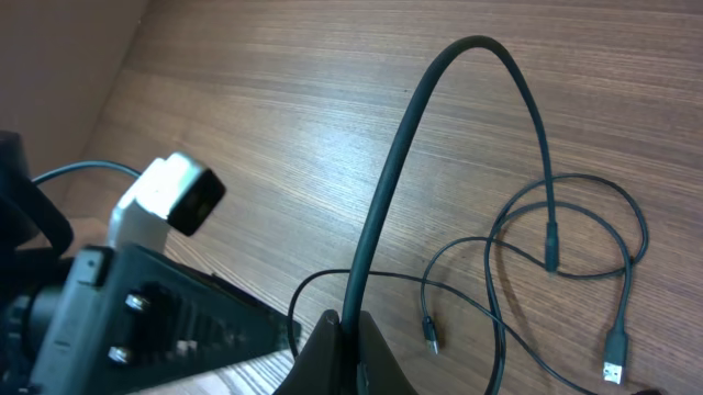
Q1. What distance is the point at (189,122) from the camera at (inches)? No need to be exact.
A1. 22 in.

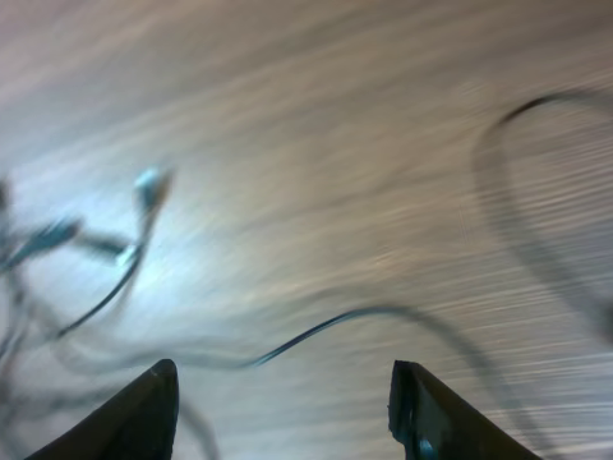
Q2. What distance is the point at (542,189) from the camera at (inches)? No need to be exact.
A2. 9 in.

